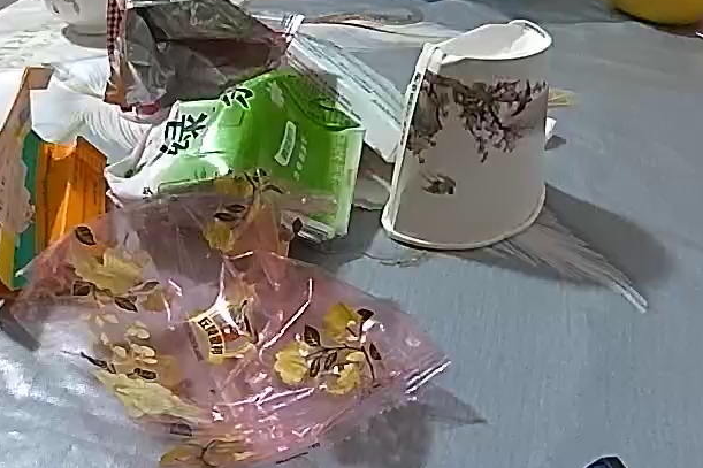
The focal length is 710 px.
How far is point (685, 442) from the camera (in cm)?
20.3
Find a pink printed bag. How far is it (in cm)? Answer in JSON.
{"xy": [243, 337], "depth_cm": 22.0}
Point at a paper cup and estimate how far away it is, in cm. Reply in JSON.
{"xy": [473, 142], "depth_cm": 25.9}
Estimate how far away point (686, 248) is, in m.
0.286
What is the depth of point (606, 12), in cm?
56.6
